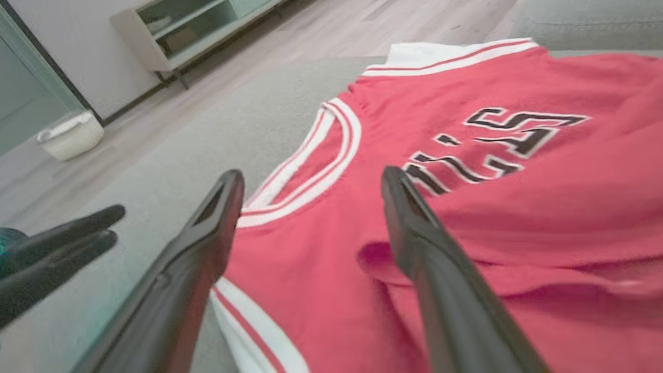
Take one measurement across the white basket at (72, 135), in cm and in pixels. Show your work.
True size ≈ 29.8 cm
Endpoints: (45, 151), (98, 121)
Size in pixels = √((98 - 45)² + (151 - 121)²) = 61 px
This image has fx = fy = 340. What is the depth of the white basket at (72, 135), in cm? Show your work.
Distance from the camera = focal length · true size / size in pixels = 340 · 29.8 / 61 = 166.1 cm
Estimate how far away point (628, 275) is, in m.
0.13
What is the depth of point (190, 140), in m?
0.44
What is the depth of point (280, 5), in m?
2.67
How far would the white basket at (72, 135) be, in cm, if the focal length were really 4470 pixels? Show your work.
Distance from the camera = focal length · true size / size in pixels = 4470 · 29.8 / 61 = 2183.7 cm
